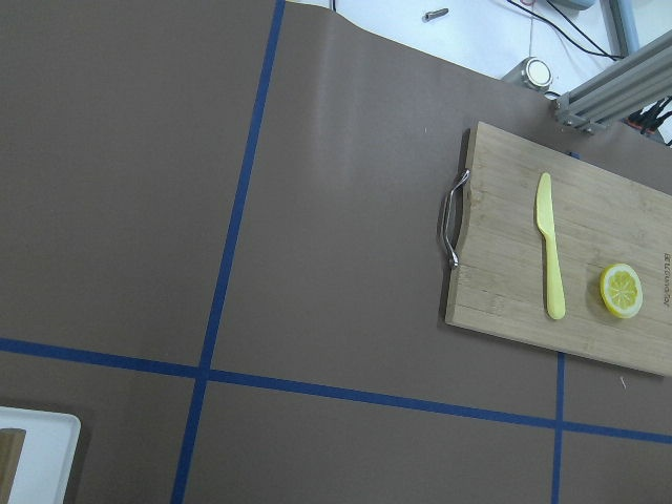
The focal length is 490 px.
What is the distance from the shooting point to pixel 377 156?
53.8 centimetres

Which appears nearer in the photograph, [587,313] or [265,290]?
[265,290]

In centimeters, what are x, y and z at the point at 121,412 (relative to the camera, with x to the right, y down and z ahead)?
(-18.3, 13.4, 41.5)

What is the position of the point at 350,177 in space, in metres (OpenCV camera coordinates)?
(0.015, -0.082, 0.523)

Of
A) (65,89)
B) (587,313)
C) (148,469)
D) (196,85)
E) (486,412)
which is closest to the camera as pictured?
(148,469)

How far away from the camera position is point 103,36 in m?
0.463

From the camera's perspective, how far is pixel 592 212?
0.607m

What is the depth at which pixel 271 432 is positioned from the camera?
45.2 cm

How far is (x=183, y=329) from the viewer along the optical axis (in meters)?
0.442

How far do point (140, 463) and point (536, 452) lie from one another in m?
0.409

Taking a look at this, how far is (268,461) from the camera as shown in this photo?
17.60 inches

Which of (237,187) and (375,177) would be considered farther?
(375,177)

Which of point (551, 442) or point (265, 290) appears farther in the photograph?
point (551, 442)

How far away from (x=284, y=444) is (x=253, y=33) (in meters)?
0.417

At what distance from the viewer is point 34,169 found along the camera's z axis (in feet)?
1.394

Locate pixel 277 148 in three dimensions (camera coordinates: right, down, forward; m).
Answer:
(-0.060, -0.109, 0.502)

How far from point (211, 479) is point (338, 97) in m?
0.401

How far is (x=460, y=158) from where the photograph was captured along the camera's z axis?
57.3 cm

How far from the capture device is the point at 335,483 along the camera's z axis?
46.3 cm

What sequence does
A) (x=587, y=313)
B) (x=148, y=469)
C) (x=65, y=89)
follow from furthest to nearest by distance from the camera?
(x=587, y=313)
(x=65, y=89)
(x=148, y=469)

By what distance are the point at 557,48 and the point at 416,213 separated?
47.6cm

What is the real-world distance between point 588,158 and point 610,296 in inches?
7.41

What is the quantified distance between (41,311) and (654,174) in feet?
2.477
